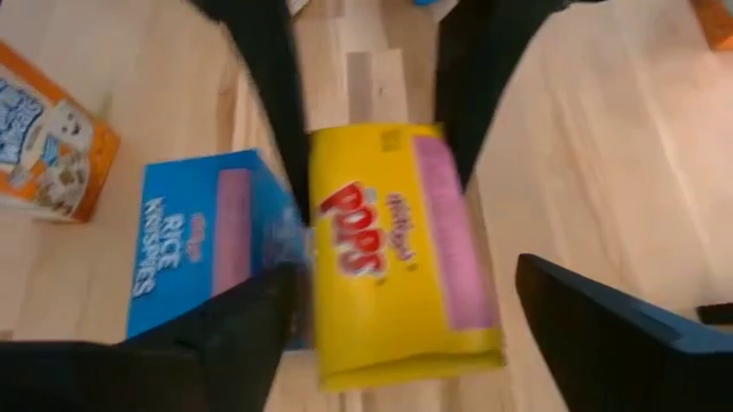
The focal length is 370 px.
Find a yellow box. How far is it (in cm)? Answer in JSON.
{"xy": [408, 315], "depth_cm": 8.8}
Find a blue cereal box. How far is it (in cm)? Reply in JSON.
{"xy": [220, 230], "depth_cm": 12.5}
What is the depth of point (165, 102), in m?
0.294
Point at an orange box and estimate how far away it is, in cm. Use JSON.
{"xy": [60, 144], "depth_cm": 23.2}
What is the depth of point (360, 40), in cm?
30.6
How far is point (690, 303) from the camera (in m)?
0.226
